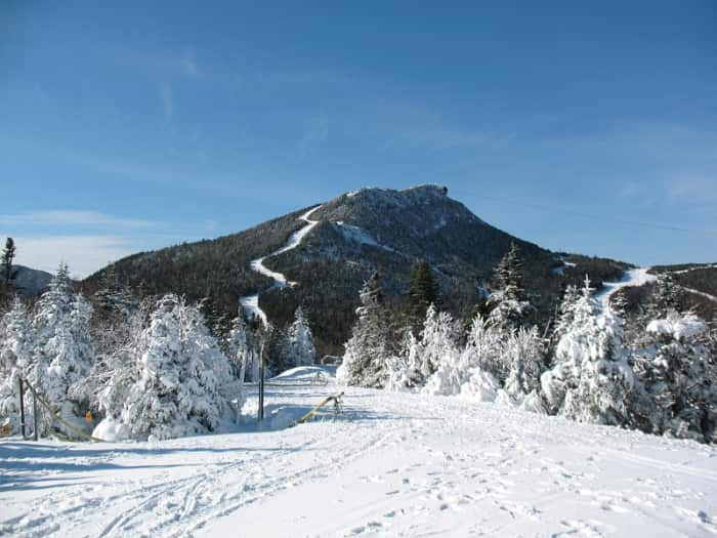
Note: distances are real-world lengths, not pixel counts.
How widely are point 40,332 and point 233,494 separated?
67.0 feet

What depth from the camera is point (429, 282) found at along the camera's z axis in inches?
1441

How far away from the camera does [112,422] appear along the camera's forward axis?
15578mm

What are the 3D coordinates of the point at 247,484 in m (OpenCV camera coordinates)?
(-1.95, 3.78, 7.57)

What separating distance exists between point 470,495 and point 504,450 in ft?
12.0

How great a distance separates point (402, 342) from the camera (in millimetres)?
30484

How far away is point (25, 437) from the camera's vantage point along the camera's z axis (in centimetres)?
1641

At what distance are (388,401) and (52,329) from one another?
17.2 meters

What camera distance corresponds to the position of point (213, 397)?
53.3 feet

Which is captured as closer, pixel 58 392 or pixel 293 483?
pixel 293 483

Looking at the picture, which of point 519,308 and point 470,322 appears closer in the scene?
point 519,308

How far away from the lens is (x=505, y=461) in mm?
8719

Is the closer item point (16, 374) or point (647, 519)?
point (647, 519)

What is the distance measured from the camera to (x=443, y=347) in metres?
26.7

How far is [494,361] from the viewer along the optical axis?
23391mm

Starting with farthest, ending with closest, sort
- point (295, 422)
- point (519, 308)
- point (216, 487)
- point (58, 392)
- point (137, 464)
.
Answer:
1. point (519, 308)
2. point (58, 392)
3. point (295, 422)
4. point (137, 464)
5. point (216, 487)

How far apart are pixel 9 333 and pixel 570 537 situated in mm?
26610

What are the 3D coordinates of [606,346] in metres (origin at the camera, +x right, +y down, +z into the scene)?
(9.08, 2.84, 15.73)

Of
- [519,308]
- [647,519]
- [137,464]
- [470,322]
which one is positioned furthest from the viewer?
[470,322]

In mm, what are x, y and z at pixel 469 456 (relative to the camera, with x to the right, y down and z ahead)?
(2380, 4014, 9219)

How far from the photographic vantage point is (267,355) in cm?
6297

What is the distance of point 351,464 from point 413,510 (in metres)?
3.05

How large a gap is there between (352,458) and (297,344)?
6254cm
